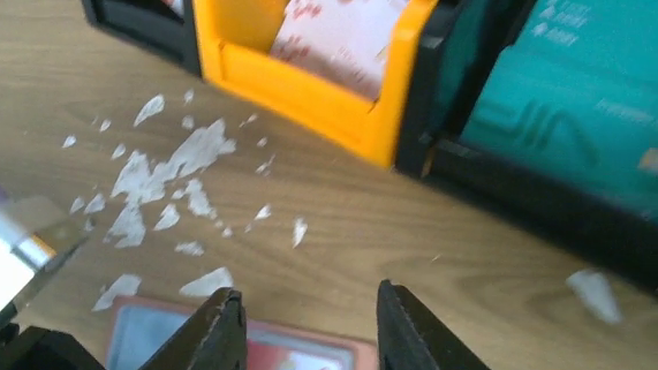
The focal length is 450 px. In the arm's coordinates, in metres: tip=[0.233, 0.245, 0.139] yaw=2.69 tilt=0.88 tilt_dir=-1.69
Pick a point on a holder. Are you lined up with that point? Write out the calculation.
Holder: pixel (325, 112)
Going straight down, the gripper lands at: (416, 319)
Offset right in the image ≈ -0.027 m
Offset up in the image ≈ 0.093 m
Image right, in the arm's axes = (cos(yaw), sin(yaw)) = (cos(2.69), sin(2.69)) = (-0.900, 0.436)
Image up, in the arm's axes = (-sin(yaw), cos(yaw)) = (-0.436, -0.900)
Move = offset right × image right + offset up × image up = -0.027 × (-0.900, 0.436) + 0.093 × (-0.436, -0.900) = (-0.016, -0.095) m
New position = tip + move = (0.233, 0.245) + (-0.016, -0.095) = (0.217, 0.150) m
Length of the move = √((-0.016)² + (-0.095)²) = 0.096 m
Lined up (within 0.02 m)? 0.096 ≥ 0.02, so no
